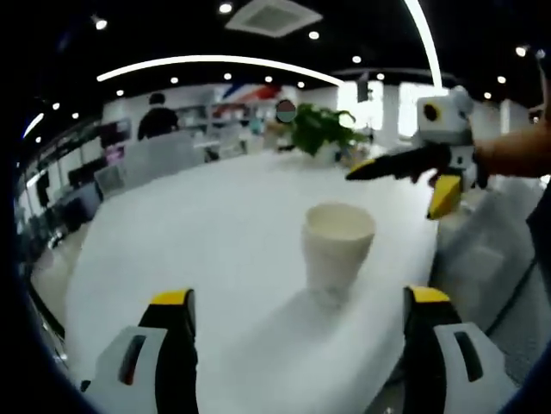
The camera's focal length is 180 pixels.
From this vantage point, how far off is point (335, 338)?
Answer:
about 0.166 meters
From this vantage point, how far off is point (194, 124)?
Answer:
about 4.108 meters
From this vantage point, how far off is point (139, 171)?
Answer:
about 0.760 meters
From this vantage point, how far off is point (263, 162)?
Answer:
about 0.968 meters
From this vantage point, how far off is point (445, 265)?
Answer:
about 0.239 meters
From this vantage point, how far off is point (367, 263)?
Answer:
about 0.274 meters
